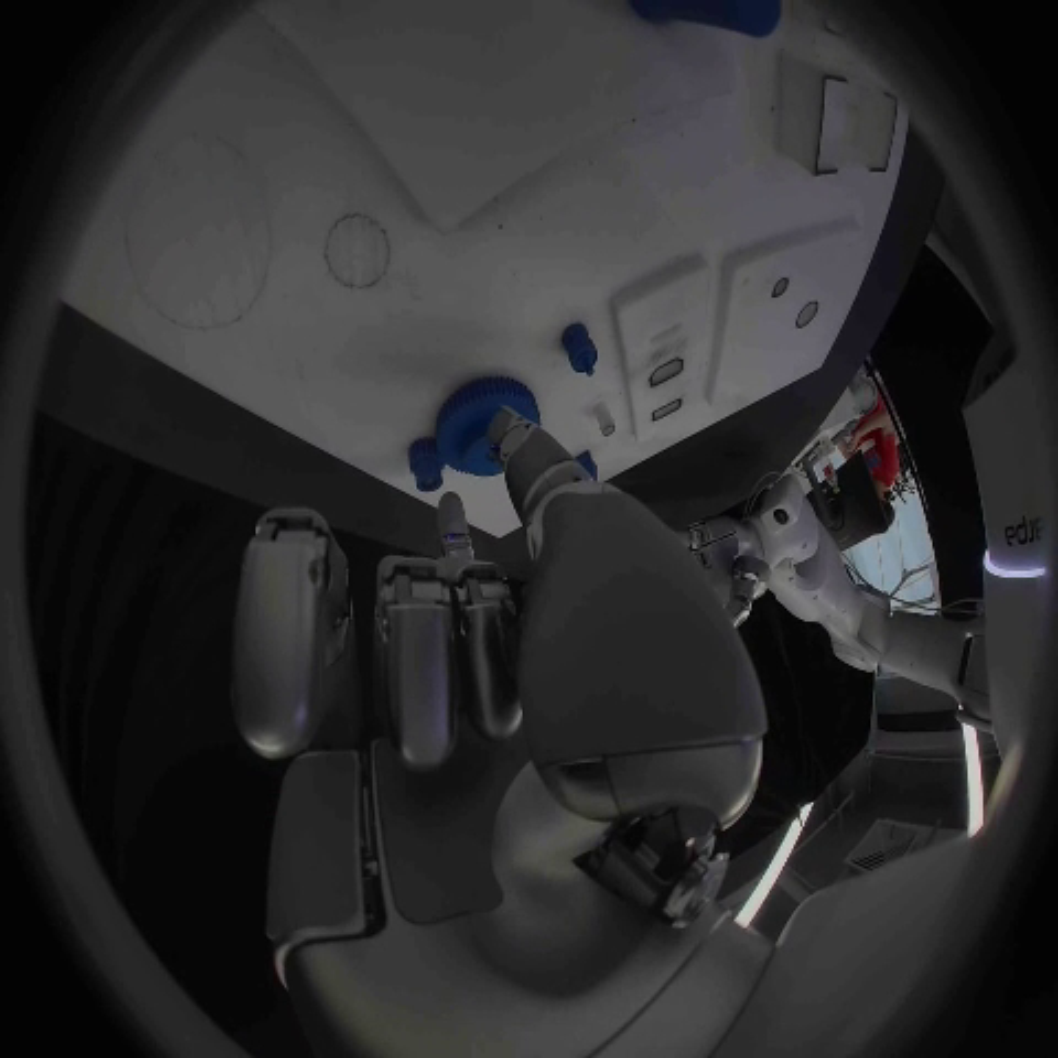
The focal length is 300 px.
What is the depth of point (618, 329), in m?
0.129
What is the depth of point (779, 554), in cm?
27.9
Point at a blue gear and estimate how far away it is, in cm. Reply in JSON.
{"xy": [463, 419], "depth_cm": 14.2}
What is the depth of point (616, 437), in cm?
21.8
